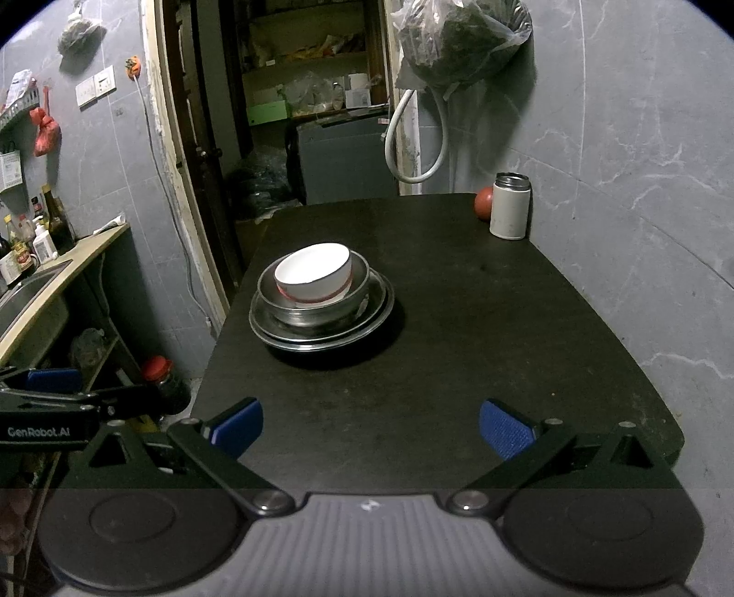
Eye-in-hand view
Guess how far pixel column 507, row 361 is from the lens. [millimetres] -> Its depth is about 332 mm.
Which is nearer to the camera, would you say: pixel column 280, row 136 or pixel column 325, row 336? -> I'd say pixel column 325, row 336.
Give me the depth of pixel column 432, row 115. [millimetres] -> Pixel column 432, row 115 sits about 842 mm away.
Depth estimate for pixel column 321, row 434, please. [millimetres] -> About 282 mm.
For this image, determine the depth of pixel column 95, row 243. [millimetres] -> It's about 832 mm away.
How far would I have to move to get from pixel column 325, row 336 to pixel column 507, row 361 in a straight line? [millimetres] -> About 188 mm apart.
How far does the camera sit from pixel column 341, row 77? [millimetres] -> About 1743 mm from the camera.
